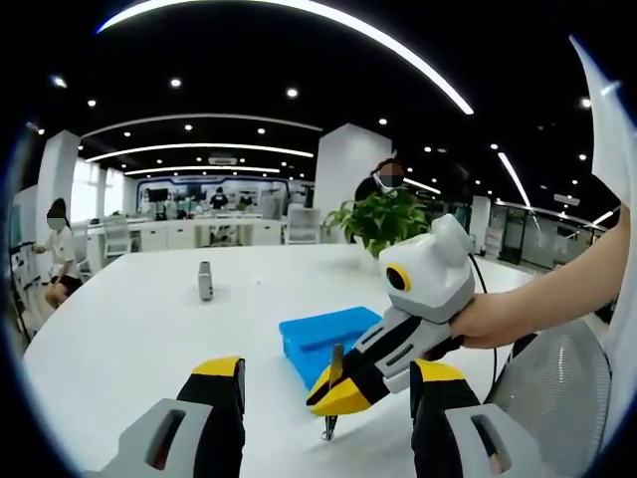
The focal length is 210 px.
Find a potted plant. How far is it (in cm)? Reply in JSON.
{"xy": [383, 219], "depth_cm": 67.6}
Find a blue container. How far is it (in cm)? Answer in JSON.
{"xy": [311, 338], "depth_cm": 32.4}
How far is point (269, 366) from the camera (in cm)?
26.8
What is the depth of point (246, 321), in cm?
38.0
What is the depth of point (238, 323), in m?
0.370
